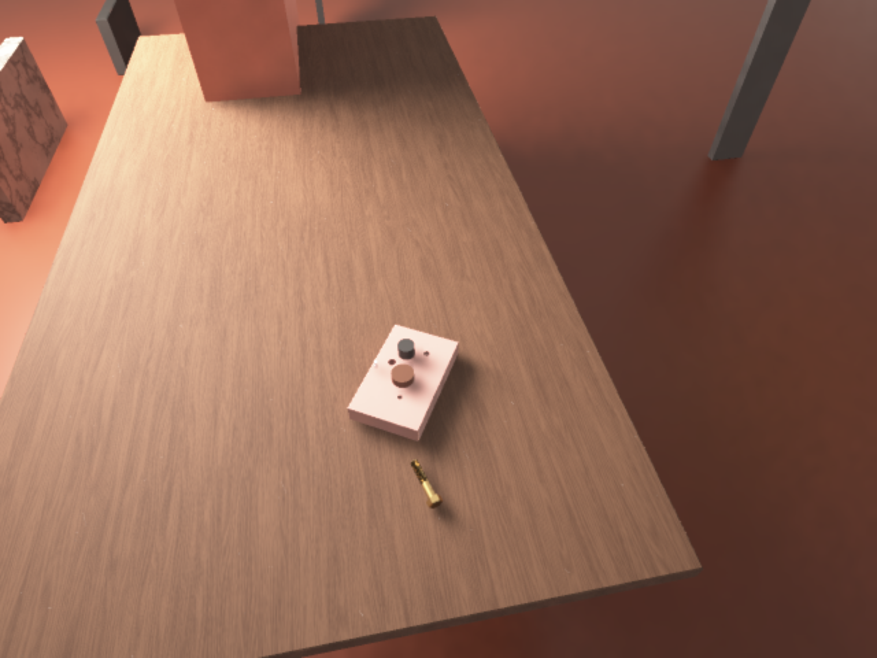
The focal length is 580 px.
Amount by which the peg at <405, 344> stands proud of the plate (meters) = 0.021 m
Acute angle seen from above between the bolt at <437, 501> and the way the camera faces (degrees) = 27 deg
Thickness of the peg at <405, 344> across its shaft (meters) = 0.027 m
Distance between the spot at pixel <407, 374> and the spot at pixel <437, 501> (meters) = 0.197 m
